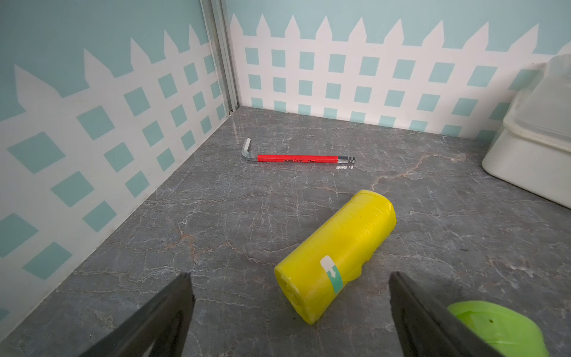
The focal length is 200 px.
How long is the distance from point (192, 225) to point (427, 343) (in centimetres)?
23.6

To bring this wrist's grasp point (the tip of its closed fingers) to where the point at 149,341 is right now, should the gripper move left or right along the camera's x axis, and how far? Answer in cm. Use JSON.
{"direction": "left", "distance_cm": 4.6}

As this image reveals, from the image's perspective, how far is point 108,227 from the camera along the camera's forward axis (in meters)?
0.280

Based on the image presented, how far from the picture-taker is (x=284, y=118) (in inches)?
16.39

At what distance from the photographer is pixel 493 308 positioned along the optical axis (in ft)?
0.455

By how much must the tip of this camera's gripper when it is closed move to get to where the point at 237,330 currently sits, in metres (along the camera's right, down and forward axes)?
(-0.042, 0.073, 0.072)

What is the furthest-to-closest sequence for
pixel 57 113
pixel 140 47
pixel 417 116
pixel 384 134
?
pixel 417 116
pixel 384 134
pixel 140 47
pixel 57 113

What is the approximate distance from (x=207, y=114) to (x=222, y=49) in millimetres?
128

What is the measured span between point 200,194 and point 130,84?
0.564 ft

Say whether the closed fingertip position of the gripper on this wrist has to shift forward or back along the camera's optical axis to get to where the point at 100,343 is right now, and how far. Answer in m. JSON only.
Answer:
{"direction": "back", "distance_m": 0.038}

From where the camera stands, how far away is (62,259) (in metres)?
0.237

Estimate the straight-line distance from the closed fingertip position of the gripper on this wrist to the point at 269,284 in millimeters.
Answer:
111

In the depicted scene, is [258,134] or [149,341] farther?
[258,134]

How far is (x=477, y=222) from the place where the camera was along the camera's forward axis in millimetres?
238

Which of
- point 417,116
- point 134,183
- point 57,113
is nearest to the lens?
point 57,113

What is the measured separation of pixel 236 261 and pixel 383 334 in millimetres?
145

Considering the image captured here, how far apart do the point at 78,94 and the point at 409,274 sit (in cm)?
39.8

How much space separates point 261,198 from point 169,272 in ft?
0.407

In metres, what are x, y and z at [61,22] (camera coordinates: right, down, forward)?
(-0.229, -0.143, 0.201)

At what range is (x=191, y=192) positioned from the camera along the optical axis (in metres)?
0.275

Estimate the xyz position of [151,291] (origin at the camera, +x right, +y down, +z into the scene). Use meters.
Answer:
(-0.130, 0.105, 0.189)

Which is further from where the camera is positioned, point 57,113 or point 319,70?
point 319,70

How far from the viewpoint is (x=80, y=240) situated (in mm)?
251

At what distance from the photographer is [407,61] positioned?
1.161ft

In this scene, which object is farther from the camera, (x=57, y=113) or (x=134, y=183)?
(x=134, y=183)

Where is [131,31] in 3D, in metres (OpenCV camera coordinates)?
(-0.208, -0.176, 0.263)

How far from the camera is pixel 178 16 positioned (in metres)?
0.328
